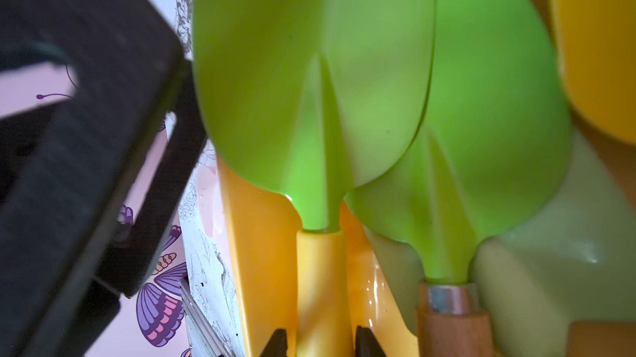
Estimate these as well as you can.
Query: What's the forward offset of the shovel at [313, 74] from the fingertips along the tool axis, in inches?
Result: 0.8 inches
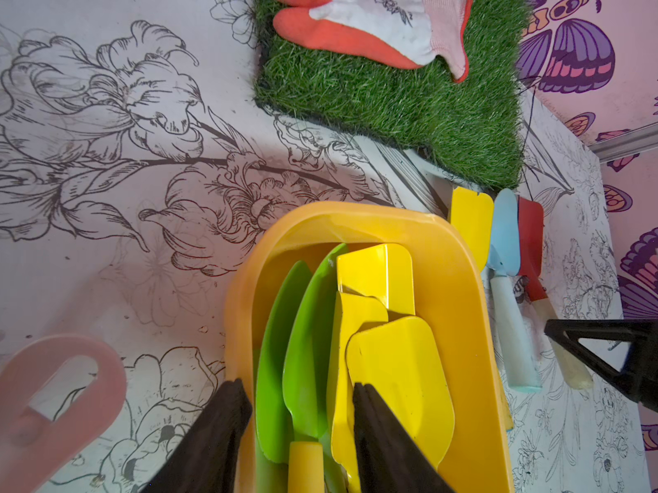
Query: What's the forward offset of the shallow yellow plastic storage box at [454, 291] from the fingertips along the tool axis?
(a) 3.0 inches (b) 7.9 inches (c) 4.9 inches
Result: a
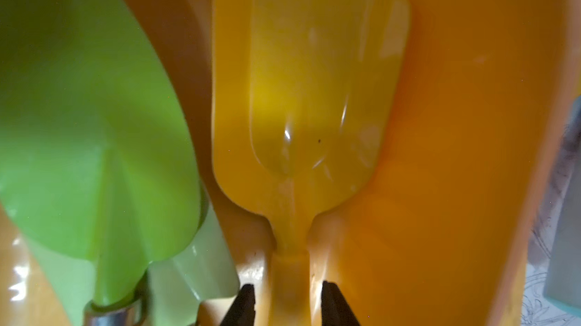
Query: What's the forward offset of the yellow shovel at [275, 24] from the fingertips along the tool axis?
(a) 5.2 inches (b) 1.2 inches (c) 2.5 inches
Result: b
